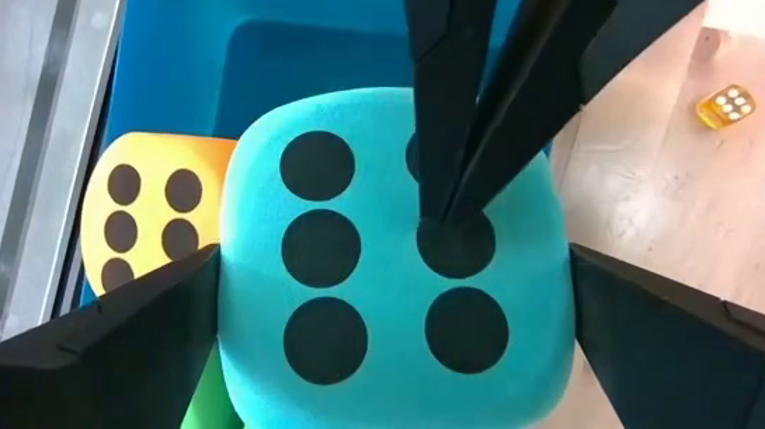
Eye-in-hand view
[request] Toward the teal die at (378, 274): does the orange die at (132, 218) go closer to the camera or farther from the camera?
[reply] closer
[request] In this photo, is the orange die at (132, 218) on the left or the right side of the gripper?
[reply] left
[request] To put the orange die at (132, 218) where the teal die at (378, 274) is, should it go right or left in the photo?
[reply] right
